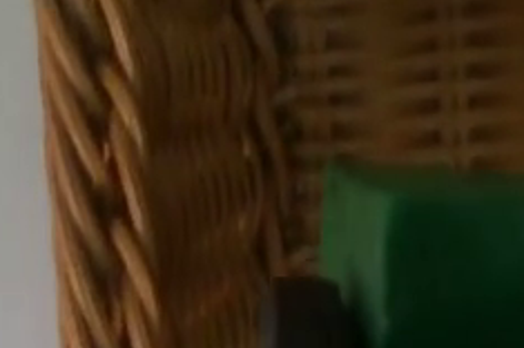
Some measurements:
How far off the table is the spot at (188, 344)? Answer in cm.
roughly 4.8cm

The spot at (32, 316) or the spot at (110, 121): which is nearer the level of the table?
the spot at (32, 316)

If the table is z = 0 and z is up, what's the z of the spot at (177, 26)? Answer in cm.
roughly 4.0cm

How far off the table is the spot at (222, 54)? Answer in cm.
roughly 2.3cm

